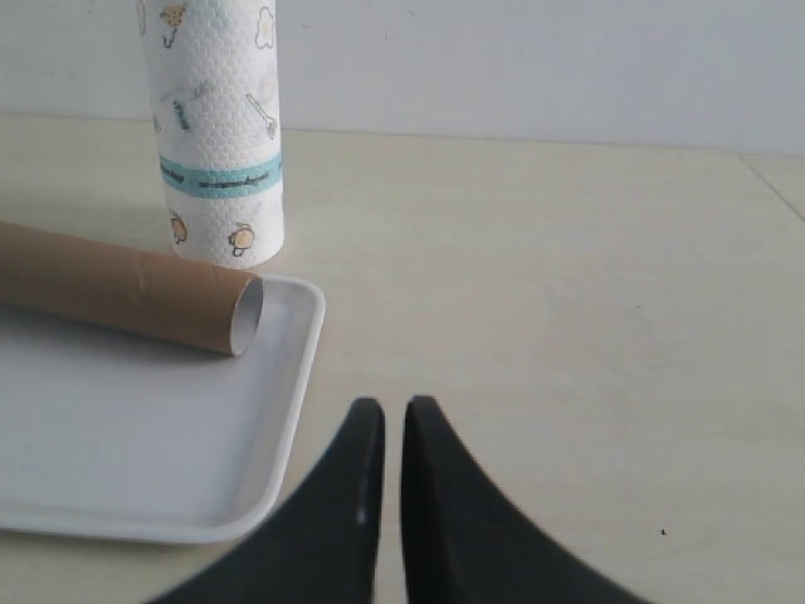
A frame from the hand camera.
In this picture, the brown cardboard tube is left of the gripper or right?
Left

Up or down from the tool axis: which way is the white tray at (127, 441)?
Down

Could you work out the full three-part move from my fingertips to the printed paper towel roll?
Left: 11.2 cm, up: 2.4 cm and forward: 29.7 cm

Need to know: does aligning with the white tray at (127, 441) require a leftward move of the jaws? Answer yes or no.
Yes

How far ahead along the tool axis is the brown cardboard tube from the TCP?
About 23.3 cm

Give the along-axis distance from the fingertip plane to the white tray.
About 17.2 cm

